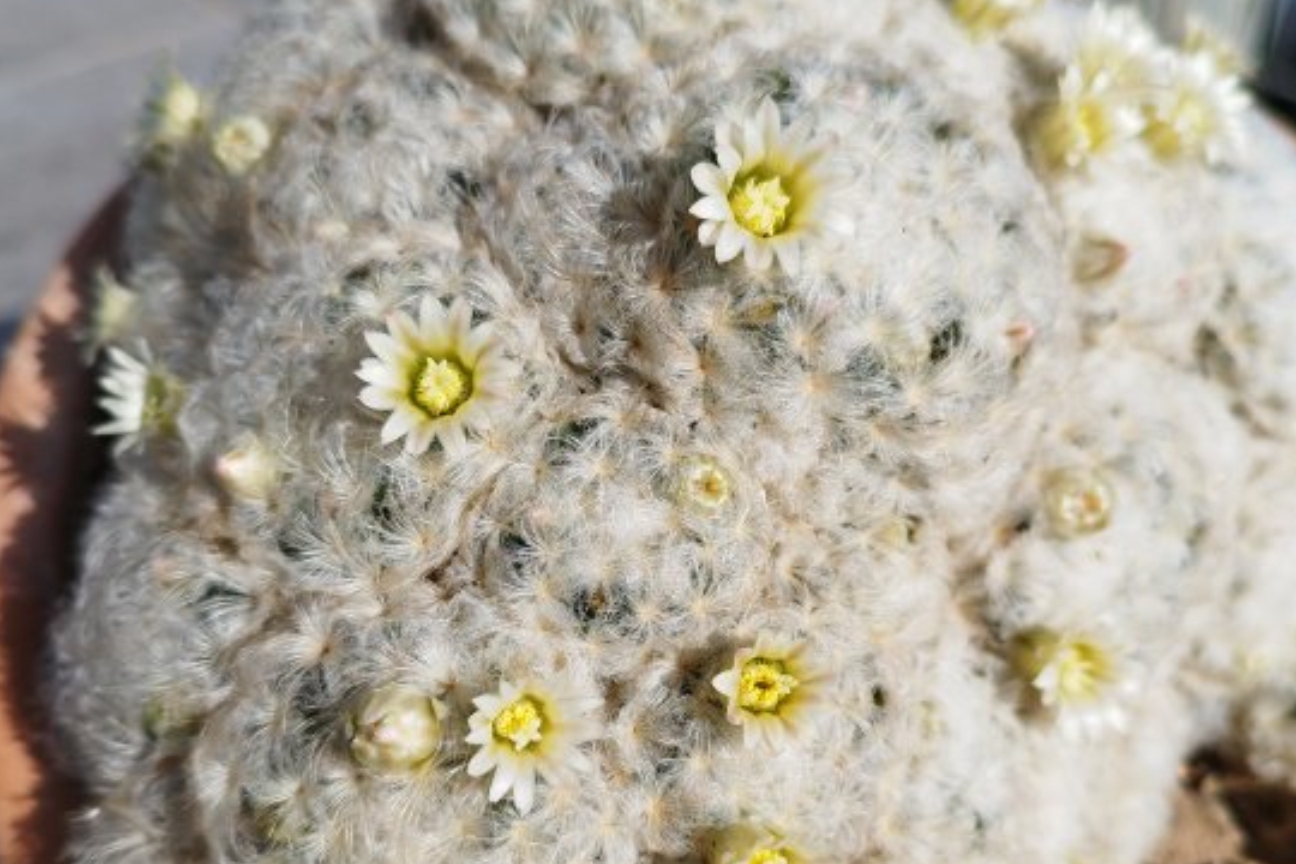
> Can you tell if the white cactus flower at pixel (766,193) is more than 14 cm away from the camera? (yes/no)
yes
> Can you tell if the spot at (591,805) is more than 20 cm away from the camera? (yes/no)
yes
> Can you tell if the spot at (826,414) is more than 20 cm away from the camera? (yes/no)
yes
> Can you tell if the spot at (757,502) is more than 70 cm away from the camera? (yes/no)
no
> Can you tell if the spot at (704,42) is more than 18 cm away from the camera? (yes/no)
yes
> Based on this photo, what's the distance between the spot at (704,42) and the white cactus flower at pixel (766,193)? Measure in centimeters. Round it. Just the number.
3
